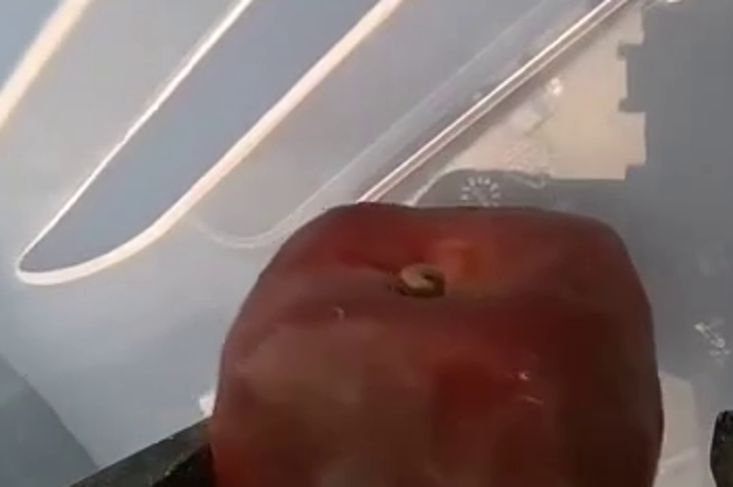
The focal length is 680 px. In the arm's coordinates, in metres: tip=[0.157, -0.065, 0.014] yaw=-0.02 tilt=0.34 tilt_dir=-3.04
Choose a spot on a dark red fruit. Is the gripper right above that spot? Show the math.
Dark red fruit: pixel (436, 463)
Going straight down, the gripper lands at: (493, 441)
Offset right in the image ≈ 0.001 m
Offset up in the image ≈ 0.014 m, ignoring height (the point only appears below the landing spot because of the viewpoint)
Image right, in the arm's axes = (cos(yaw), sin(yaw)) = (cos(-0.02), sin(-0.02)) = (1.000, -0.020)
Image up, in the arm's axes = (-sin(yaw), cos(yaw)) = (0.020, 1.000)
Move = offset right × image right + offset up × image up = 0.001 × (1.000, -0.020) + 0.014 × (0.020, 1.000) = (0.001, 0.014) m
New position = tip + move = (0.157, -0.065) + (0.001, 0.014) = (0.158, -0.051) m
Distance to move = √(0.001² + 0.014²) = 0.014 m
Lined up (within 0.02 m)? 0.014 < 0.02, so yes
